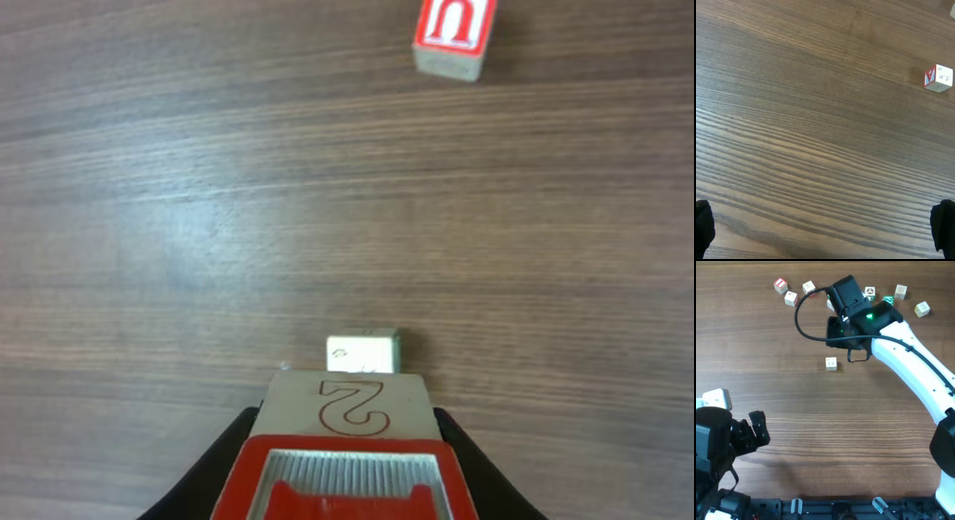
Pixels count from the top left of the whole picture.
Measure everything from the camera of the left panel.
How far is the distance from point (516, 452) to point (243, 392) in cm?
14.6

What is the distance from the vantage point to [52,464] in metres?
0.290

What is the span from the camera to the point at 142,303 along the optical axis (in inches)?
10.78

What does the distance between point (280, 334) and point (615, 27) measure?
8.75 inches

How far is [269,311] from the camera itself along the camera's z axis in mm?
256

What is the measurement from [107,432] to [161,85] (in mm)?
208

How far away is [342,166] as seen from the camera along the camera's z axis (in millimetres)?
246

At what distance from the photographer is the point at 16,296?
29.3 cm

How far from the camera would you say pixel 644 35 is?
0.213 metres

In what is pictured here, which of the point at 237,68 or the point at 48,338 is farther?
the point at 48,338

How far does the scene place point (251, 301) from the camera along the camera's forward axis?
10.19 inches

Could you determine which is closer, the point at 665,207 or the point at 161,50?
the point at 665,207

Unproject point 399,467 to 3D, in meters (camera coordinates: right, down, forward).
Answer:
(0.008, 0.032, 0.072)

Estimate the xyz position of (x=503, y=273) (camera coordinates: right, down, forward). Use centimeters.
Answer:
(7.7, 0.7, 22.9)

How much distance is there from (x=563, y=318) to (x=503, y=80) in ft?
0.389

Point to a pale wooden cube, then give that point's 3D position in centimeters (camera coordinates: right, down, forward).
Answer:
(361, 354), at (0.7, 4.3, 21.4)

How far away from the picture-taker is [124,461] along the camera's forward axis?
279 millimetres

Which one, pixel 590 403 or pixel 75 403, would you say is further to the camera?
pixel 75 403
